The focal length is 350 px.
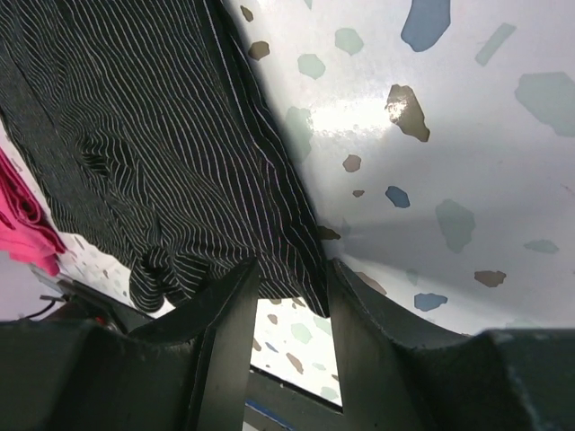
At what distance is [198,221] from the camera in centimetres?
20.9

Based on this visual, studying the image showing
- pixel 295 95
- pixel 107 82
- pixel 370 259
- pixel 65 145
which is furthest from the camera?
pixel 65 145

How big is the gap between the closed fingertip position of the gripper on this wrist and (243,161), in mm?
52

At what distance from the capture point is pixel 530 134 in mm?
93

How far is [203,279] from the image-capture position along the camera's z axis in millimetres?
240

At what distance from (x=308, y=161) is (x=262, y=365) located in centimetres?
20.5

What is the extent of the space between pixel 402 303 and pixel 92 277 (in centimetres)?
44.9

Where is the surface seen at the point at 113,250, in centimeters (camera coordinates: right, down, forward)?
(-17.5, 2.8, 34.0)

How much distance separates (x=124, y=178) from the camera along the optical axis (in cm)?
23.1

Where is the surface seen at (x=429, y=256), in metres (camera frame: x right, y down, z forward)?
(0.051, 0.013, 0.133)

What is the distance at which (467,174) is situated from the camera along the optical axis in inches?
4.28

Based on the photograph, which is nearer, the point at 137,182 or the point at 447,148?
the point at 447,148

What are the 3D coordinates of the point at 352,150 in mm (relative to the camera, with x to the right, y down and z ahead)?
(21, -26, 128)

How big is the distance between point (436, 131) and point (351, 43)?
0.123 ft

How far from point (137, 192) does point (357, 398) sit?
0.195m

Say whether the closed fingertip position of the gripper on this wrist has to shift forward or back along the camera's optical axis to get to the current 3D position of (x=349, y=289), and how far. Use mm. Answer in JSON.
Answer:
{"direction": "back", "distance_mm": 46}

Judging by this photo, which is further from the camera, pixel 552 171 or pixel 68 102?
pixel 68 102

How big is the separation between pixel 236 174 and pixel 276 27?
2.74 inches

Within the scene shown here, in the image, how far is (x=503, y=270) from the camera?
0.390 ft

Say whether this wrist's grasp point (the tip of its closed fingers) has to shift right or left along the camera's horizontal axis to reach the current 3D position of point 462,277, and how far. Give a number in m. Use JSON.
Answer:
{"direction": "right", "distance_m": 0.063}

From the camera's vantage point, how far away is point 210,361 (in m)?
0.067

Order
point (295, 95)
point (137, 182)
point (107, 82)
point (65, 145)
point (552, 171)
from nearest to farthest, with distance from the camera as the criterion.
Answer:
point (552, 171)
point (295, 95)
point (107, 82)
point (137, 182)
point (65, 145)

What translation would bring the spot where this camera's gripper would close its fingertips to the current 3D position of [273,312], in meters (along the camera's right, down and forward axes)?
(-0.012, 0.041, 0.078)

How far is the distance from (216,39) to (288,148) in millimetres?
48

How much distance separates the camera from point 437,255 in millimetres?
131

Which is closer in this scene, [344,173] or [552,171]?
[552,171]

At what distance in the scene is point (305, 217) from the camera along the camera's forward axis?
154mm
